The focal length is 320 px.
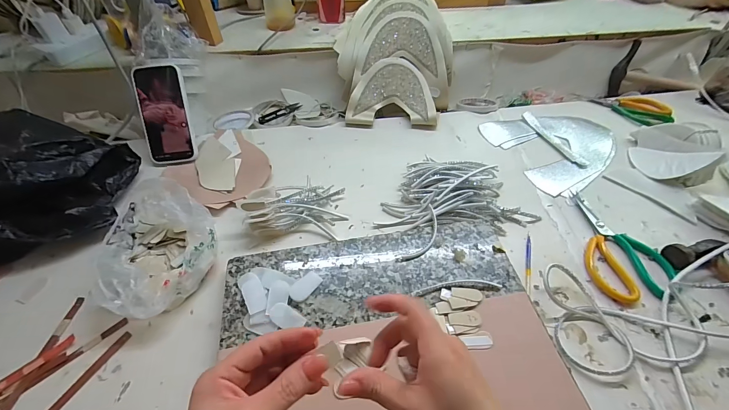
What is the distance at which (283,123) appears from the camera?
700mm

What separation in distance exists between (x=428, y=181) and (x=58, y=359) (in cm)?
53.8

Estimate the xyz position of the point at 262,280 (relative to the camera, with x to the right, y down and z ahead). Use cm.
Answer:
(-13.0, 9.6, 40.4)

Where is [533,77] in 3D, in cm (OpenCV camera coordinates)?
(42.9, -32.3, 81.0)

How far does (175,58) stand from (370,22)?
0.388 metres

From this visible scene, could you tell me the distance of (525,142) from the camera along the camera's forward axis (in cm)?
62.6

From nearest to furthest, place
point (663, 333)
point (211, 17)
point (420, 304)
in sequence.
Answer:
point (420, 304), point (663, 333), point (211, 17)

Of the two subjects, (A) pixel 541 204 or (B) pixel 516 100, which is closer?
(A) pixel 541 204

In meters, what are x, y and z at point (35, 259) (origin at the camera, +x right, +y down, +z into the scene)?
(-0.485, 0.081, 0.470)

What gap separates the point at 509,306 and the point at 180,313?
44.6 centimetres

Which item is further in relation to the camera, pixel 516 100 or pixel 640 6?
pixel 640 6

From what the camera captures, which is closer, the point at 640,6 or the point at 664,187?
the point at 664,187

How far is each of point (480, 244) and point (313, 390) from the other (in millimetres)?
307

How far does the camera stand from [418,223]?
1.597ft

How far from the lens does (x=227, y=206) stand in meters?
0.518

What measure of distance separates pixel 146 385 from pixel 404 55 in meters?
0.691

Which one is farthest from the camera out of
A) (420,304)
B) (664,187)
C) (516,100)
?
(516,100)

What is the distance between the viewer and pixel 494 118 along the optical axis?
67.7cm

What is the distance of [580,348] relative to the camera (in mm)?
387

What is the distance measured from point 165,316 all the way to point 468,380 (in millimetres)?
383

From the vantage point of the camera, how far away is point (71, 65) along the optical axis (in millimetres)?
679

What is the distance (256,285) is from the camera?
40.0cm

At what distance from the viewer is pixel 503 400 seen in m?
0.443
